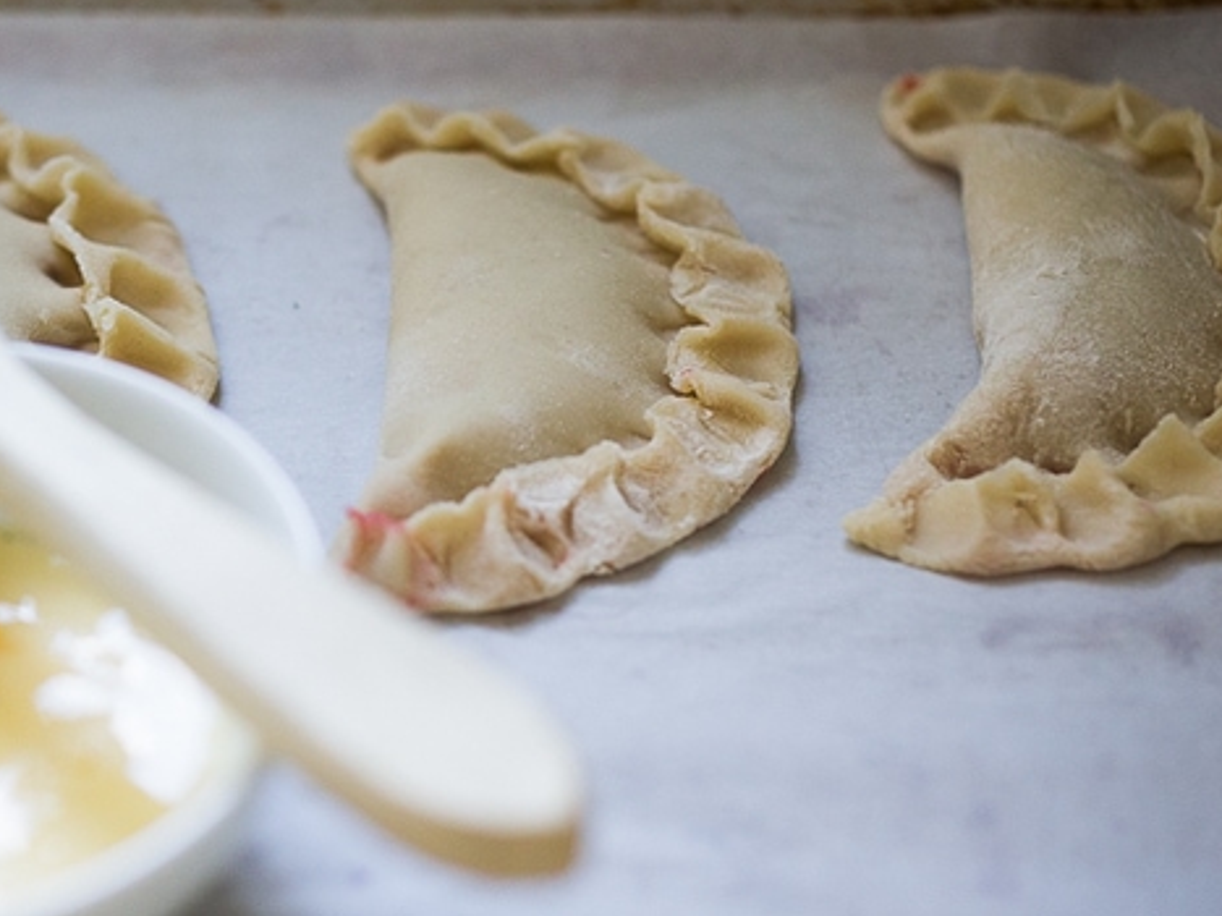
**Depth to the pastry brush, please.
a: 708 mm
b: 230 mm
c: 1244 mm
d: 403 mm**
d

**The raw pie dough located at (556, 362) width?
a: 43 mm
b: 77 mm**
b

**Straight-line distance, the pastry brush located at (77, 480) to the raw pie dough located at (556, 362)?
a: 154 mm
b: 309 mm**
a

